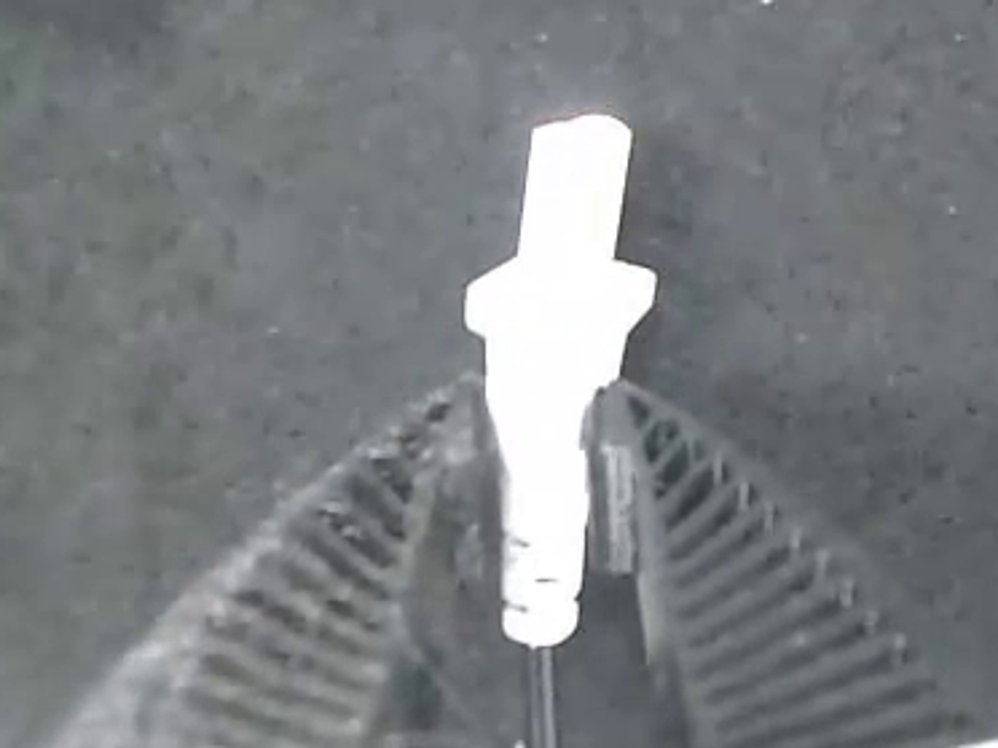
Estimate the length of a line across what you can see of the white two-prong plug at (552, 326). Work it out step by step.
True size: about 4.3 cm
Opposite edges: (504, 530), (603, 115)
Size in pixels = sqrt((603 - 504)^2 + (530 - 115)^2) = 427 px
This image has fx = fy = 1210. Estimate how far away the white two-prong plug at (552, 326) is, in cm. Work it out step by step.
Depth = focal length * true size / size in pixels = 1210 * 4.3 / 427 = 12.2 cm
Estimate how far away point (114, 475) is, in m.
0.128
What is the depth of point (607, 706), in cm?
13.4
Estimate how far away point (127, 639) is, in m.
0.130
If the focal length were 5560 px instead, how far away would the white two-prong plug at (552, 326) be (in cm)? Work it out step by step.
Depth = focal length * true size / size in pixels = 5560 * 4.3 / 427 = 56.0 cm
